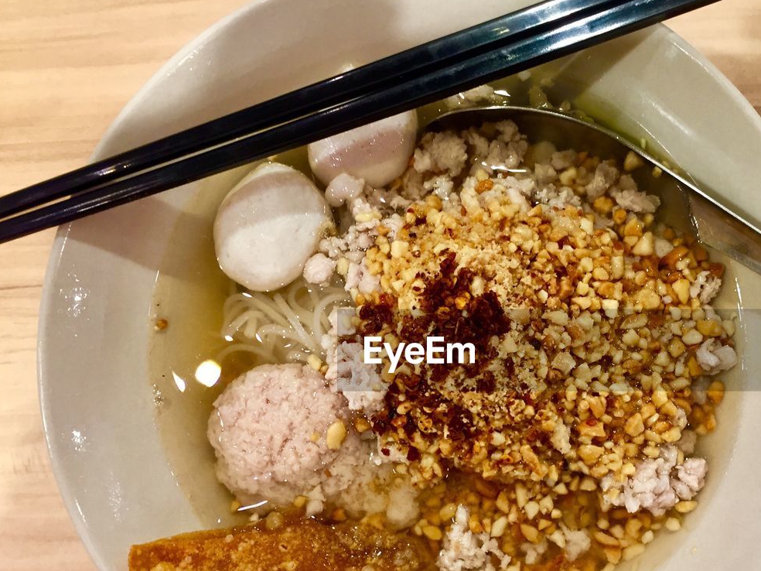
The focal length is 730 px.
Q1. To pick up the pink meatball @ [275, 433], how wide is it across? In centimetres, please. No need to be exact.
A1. 4

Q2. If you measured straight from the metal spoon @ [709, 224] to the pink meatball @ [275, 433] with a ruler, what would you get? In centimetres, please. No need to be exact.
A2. 12

